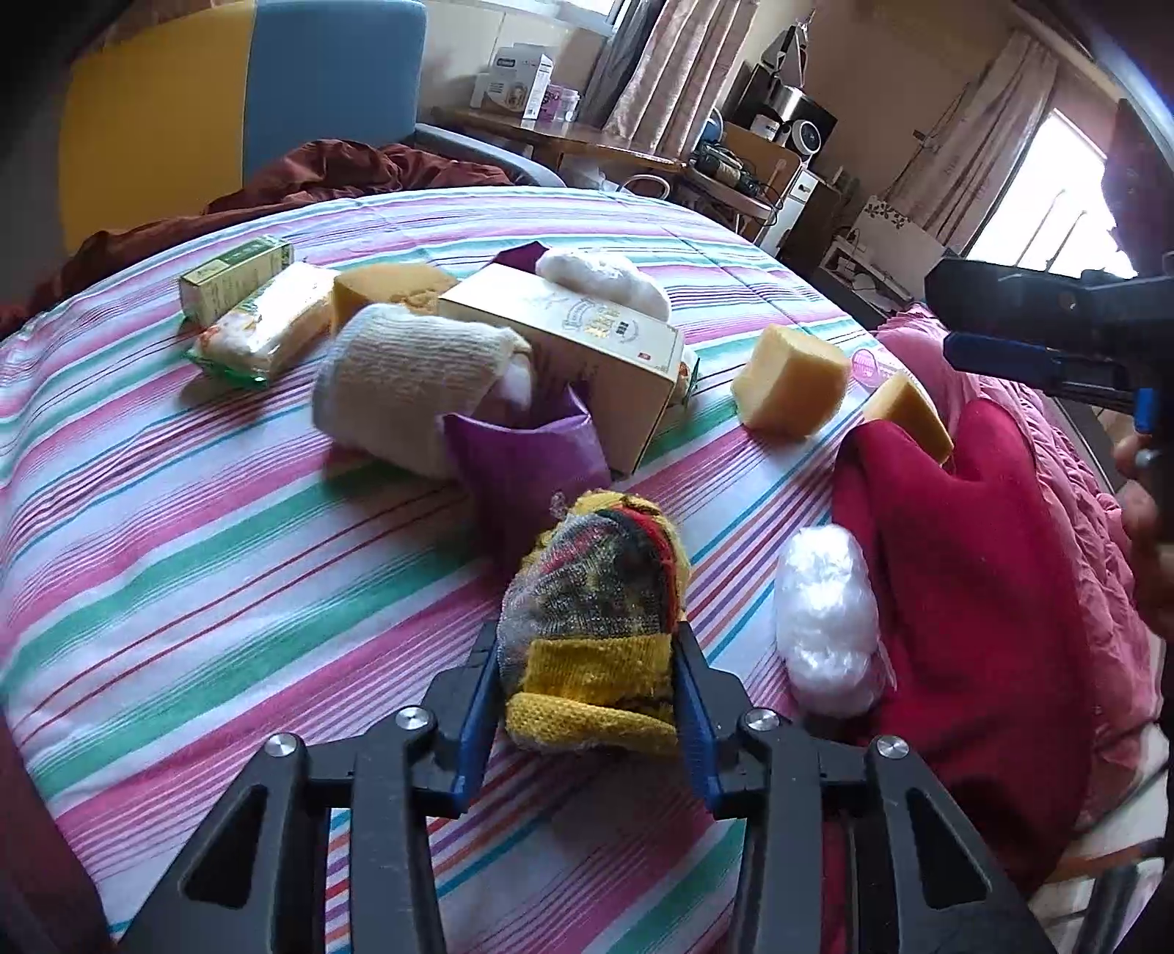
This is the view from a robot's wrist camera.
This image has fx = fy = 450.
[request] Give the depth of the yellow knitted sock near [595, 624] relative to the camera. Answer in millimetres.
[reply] 97 mm
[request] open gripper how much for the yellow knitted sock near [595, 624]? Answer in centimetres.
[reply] 4 cm
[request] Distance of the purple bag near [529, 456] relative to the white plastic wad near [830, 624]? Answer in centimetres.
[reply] 11 cm
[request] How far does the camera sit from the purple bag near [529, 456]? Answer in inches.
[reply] 5 in
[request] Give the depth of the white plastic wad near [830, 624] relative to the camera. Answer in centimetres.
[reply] 13 cm
